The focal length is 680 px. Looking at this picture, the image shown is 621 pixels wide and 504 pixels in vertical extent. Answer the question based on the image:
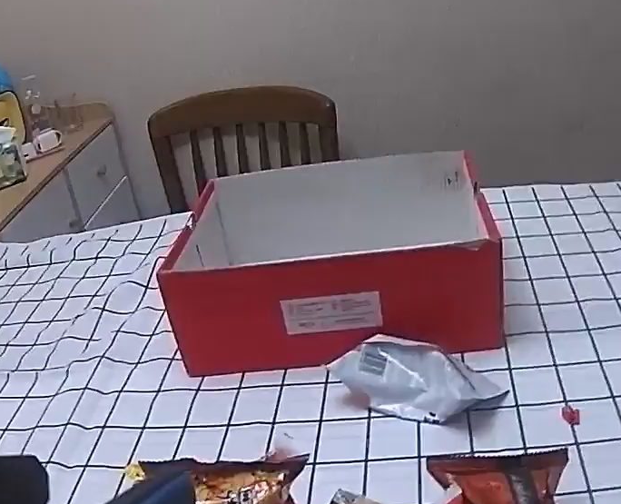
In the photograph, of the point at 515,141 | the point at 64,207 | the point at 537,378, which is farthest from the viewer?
the point at 515,141

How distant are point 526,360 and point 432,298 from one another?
0.318ft

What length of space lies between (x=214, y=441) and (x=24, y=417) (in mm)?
207

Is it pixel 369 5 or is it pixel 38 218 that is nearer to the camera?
pixel 38 218

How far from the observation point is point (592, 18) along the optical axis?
1344 millimetres

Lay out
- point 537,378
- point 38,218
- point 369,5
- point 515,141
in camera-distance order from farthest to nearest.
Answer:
point 515,141
point 369,5
point 38,218
point 537,378

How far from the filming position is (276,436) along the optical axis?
0.51 meters

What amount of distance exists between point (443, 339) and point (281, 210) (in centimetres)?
26.0

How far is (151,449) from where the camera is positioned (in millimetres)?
518

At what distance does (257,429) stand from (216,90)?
110.2 cm

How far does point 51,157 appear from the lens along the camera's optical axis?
1.27m

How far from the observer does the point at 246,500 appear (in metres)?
0.36

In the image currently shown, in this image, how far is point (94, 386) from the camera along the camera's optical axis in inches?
23.85

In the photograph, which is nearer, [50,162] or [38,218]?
[38,218]

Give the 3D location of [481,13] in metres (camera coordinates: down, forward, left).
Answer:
(-0.523, 1.365, -0.352)

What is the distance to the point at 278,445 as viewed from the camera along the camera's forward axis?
49.6 cm

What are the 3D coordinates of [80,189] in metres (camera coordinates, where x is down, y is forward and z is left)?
(-0.131, 1.306, 0.465)

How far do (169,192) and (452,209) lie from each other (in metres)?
0.99

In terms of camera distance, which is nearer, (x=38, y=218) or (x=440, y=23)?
(x=38, y=218)

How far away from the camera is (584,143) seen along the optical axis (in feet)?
4.85

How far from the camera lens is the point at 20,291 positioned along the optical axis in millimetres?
819

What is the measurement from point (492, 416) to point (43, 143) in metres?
1.14

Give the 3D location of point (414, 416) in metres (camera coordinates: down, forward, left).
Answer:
(0.124, 0.495, -0.077)
